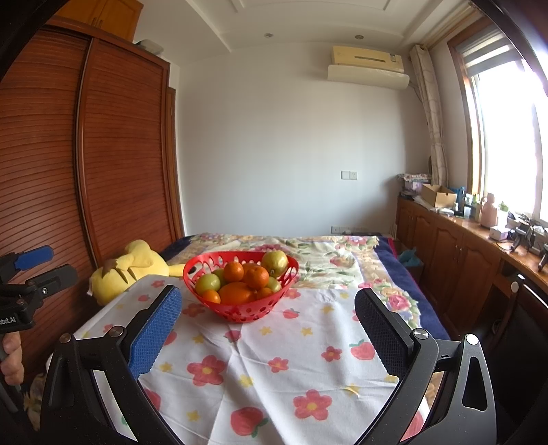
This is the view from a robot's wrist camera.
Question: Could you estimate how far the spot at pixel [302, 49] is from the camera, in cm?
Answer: 164.4

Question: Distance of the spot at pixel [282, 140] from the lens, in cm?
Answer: 202.5

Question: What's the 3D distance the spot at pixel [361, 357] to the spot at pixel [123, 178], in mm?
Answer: 1221

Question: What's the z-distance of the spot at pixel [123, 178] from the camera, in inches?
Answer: 36.0

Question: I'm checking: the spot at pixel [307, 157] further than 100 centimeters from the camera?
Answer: Yes

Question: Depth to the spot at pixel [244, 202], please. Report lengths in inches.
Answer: 90.4

